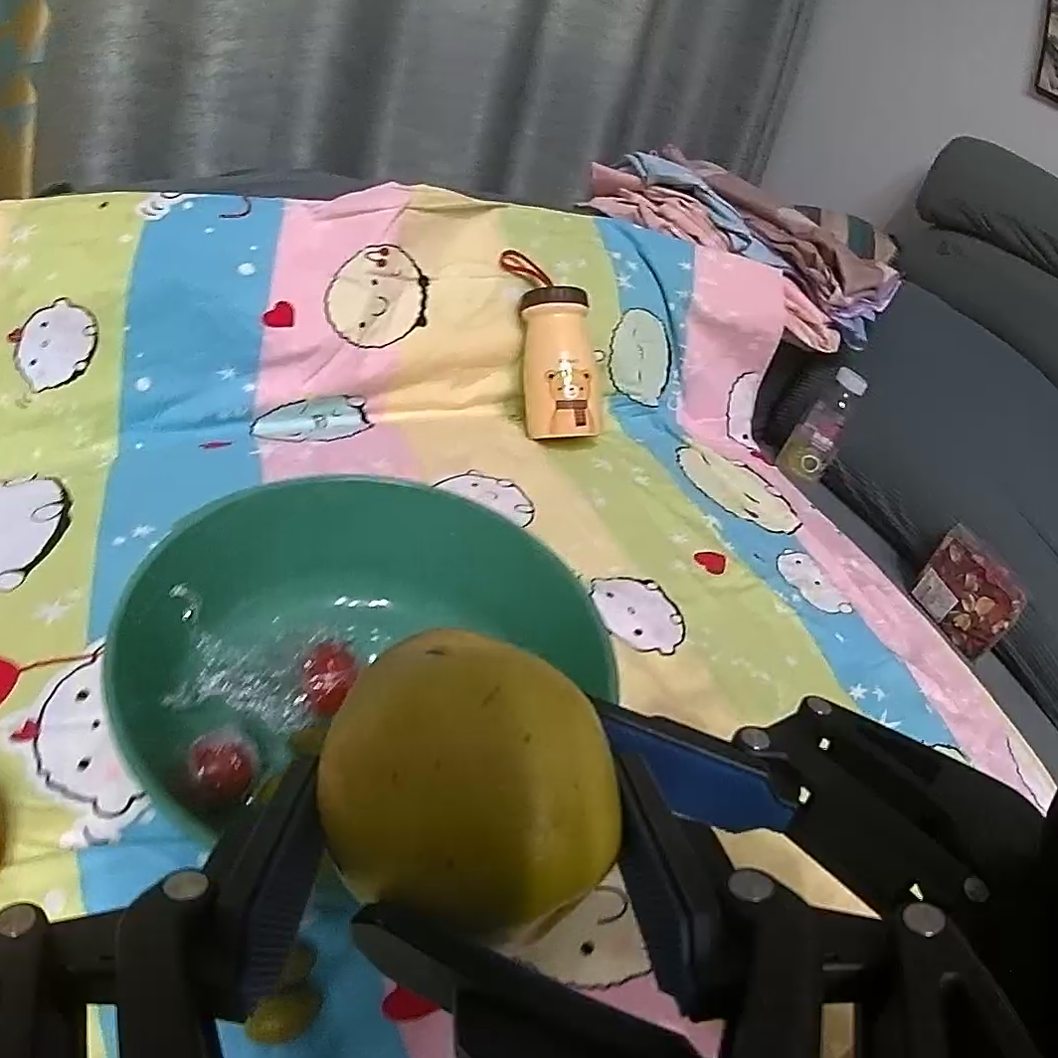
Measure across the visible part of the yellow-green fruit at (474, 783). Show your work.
Real span ≈ 5.0 cm
Opposite edges: (326, 739), (620, 827)
Span in pixels = √((620 − 326)² + (827 − 739)²) = 307 px
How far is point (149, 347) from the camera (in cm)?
40.8
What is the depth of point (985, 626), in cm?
48.6
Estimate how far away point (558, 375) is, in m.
0.495
